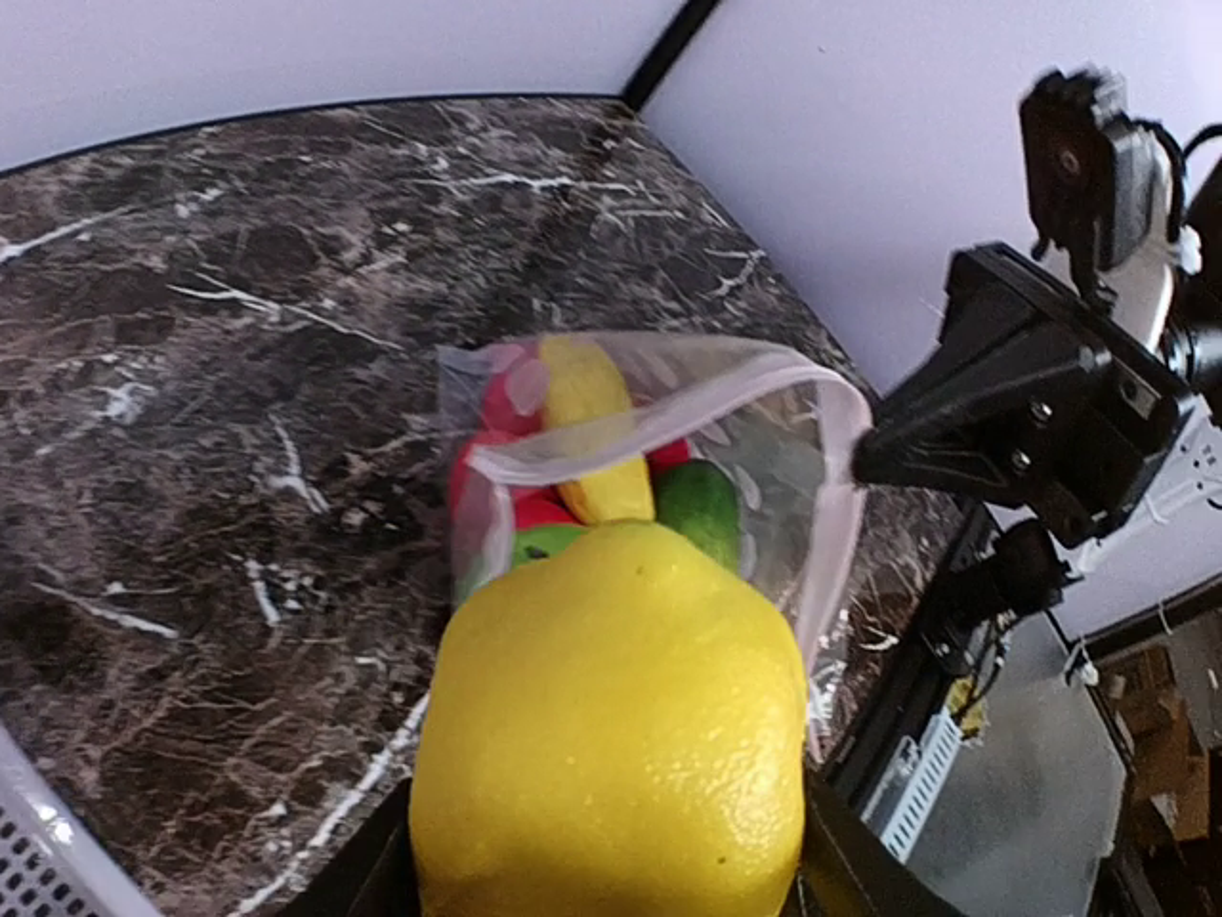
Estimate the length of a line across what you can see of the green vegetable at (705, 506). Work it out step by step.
Actual size ≈ 5.1 cm
Endpoints: (659, 474), (737, 528)
Size in the image = √((737 - 659)² + (528 - 474)²) = 95 px
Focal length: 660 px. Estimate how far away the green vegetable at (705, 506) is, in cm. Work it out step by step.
Depth = focal length × actual size / size in the image = 660 × 5.1 / 95 = 35.4 cm
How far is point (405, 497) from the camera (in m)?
0.38
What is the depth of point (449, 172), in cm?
55.0
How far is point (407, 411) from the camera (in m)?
0.41
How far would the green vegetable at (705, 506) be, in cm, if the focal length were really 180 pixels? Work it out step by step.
Depth = focal length × actual size / size in the image = 180 × 5.1 / 95 = 9.7 cm
